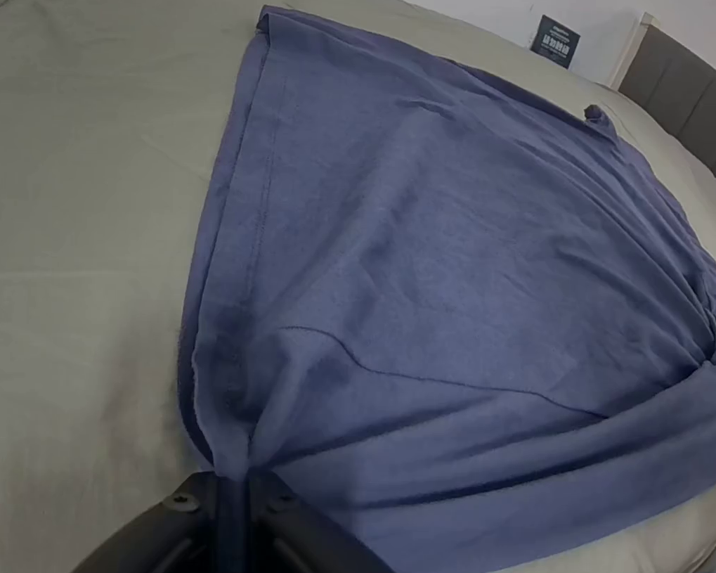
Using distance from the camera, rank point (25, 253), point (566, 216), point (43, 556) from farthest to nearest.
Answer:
point (566, 216) → point (25, 253) → point (43, 556)

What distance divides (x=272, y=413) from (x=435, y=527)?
7.7cm

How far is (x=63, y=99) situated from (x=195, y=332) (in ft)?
0.698

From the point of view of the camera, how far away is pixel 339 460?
0.129 meters

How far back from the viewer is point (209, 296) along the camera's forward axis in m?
0.148

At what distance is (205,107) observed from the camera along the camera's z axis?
0.771ft

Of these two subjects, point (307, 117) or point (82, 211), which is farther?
point (307, 117)

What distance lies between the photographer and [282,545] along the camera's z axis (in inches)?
2.80

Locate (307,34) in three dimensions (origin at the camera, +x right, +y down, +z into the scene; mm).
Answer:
(-31, -228, 317)

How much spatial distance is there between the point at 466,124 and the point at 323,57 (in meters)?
0.131

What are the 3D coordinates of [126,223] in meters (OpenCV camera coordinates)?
(-0.103, -0.030, 0.159)

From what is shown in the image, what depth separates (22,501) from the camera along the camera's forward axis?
0.080 meters

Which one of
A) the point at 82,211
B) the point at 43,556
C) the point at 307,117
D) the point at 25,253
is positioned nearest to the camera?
the point at 43,556

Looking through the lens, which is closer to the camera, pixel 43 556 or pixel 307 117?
pixel 43 556

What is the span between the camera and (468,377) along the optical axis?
0.171 metres

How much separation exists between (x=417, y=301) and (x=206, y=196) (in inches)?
4.45

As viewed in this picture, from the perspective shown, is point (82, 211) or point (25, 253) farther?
point (82, 211)

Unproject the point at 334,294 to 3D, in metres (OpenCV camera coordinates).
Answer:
(-0.009, 0.003, 0.160)

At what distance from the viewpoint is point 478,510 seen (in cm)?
14.1

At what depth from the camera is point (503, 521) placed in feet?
0.469

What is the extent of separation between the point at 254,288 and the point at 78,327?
7.2 cm

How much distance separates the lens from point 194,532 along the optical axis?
69 millimetres

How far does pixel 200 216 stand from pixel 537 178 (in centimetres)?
26.5
